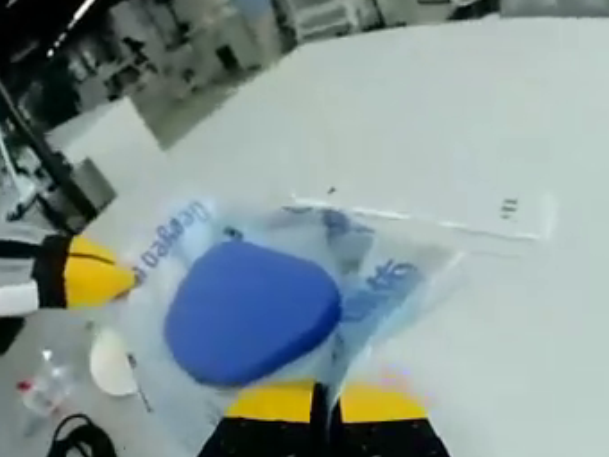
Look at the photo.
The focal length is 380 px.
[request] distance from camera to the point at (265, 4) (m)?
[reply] 3.120 m
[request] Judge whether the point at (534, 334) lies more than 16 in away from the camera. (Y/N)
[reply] N
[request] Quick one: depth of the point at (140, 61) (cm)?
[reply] 468.3 cm
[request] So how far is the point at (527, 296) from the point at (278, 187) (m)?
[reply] 0.330 m
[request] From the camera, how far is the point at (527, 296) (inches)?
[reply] 9.4 in
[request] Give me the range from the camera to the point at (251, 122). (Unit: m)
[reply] 0.703 m
